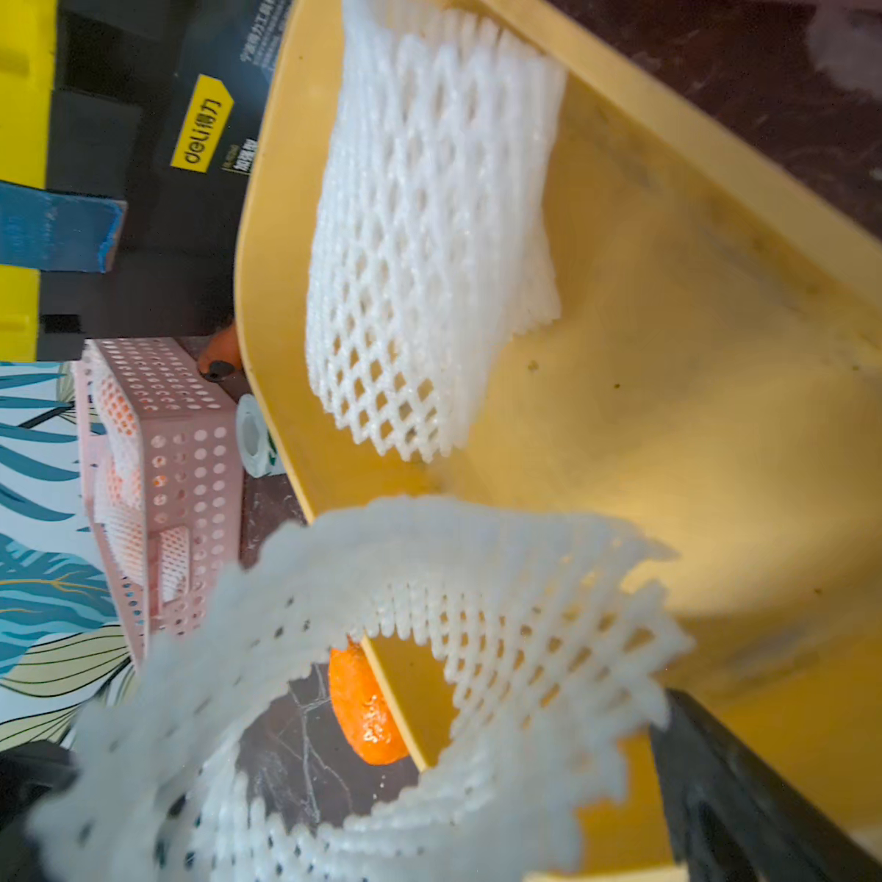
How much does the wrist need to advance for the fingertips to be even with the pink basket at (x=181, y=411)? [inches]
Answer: 10.9 in
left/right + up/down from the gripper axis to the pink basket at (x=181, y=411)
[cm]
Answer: 18.0 cm to the left and 6.4 cm down
